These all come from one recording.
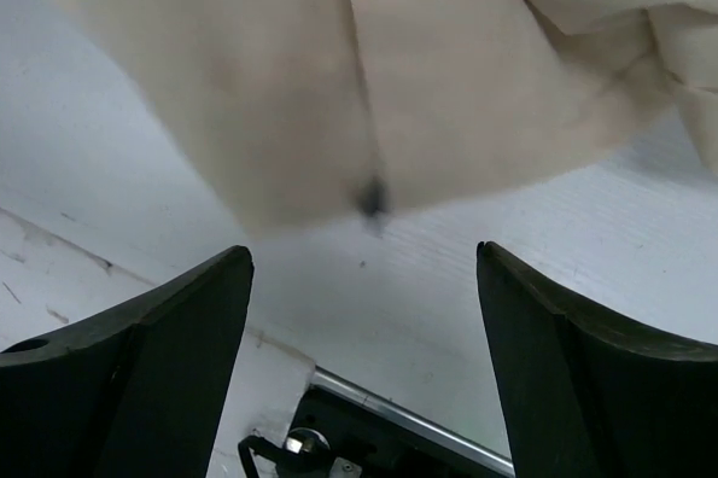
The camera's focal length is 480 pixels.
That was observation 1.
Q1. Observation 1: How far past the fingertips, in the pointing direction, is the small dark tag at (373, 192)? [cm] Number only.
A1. 7.7

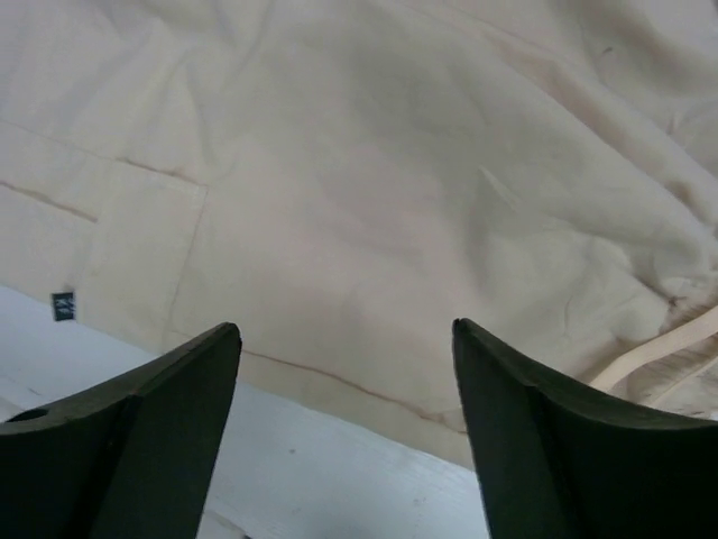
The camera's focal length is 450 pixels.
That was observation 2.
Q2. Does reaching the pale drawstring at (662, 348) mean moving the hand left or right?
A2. right

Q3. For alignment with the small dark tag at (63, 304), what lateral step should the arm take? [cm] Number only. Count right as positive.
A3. -19.6

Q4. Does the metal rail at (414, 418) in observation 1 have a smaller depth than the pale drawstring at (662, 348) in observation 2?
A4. no

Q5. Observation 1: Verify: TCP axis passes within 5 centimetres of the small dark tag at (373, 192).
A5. no

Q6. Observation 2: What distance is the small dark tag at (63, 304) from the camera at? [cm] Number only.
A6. 29.7

